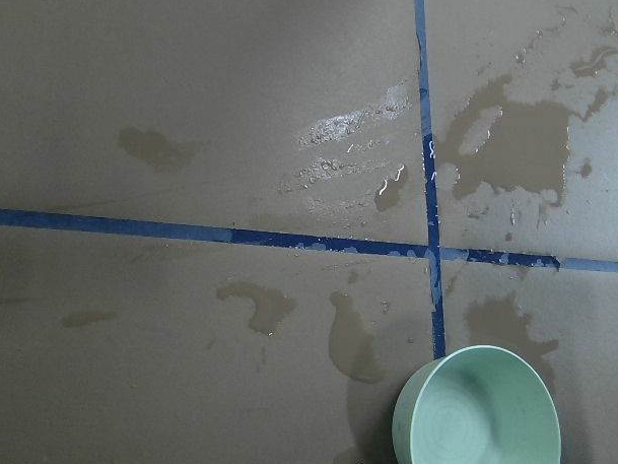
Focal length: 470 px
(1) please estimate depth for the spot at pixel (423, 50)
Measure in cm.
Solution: approx. 41.1 cm
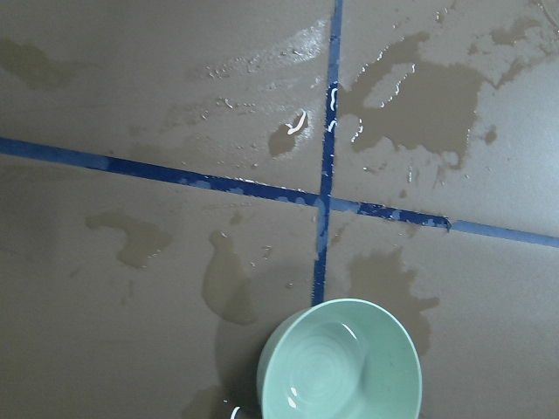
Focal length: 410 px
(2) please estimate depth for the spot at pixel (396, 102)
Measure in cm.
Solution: approx. 35.7 cm
